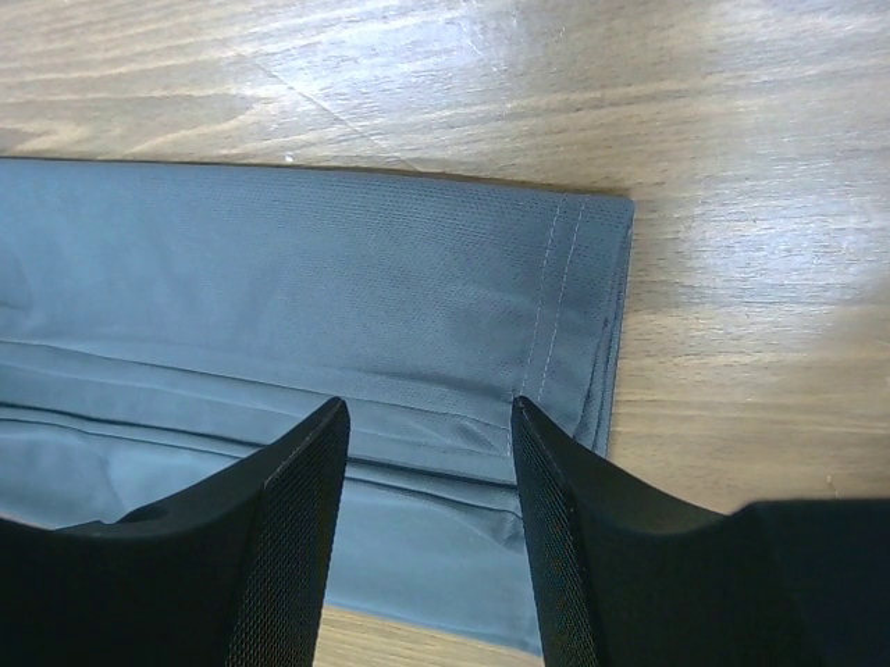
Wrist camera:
Prompt: Relative to my gripper, is the stitched hem at (556, 306) on the left or the right?
[a] right
[b] left
Response: [a]

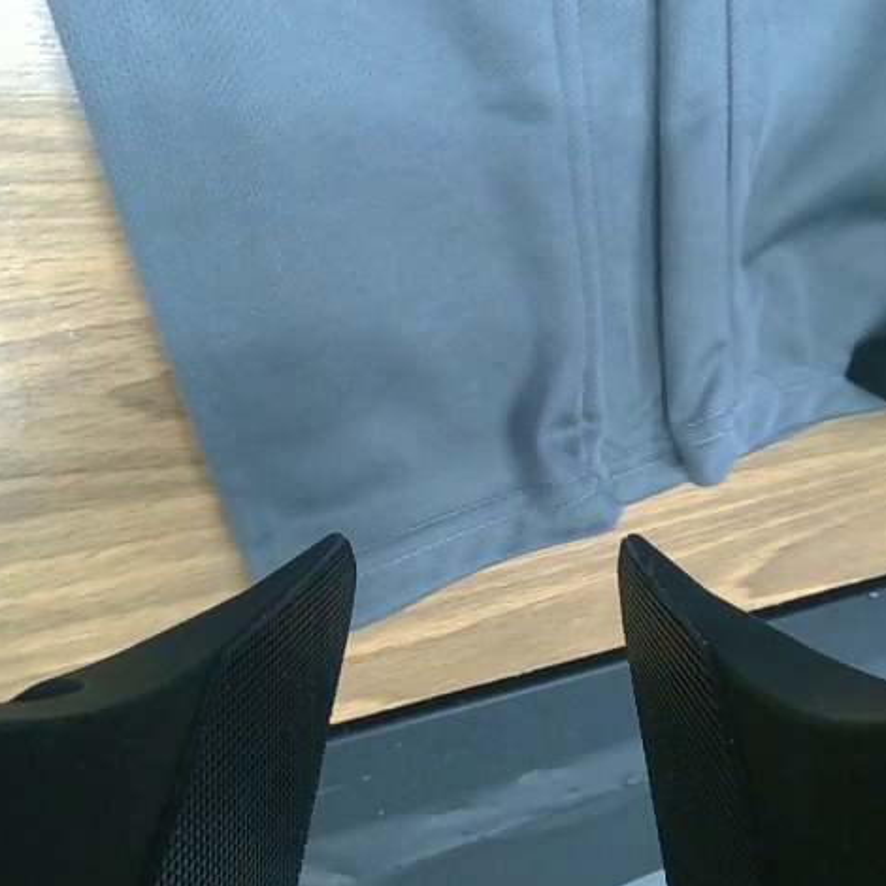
Prompt: Relative to my gripper, is the black rail on the left or the right?
[a] left
[b] right
Response: [b]

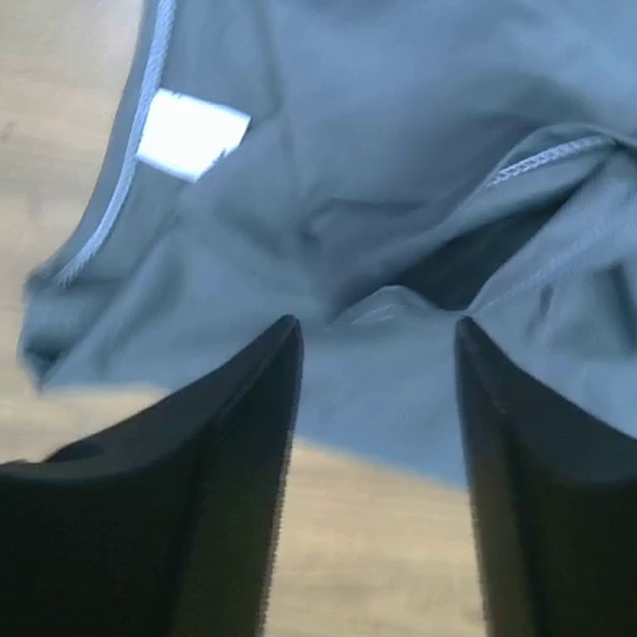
Prompt: Relative to my gripper, is the white label on the left or the right?
[a] left
[b] right
Response: [a]

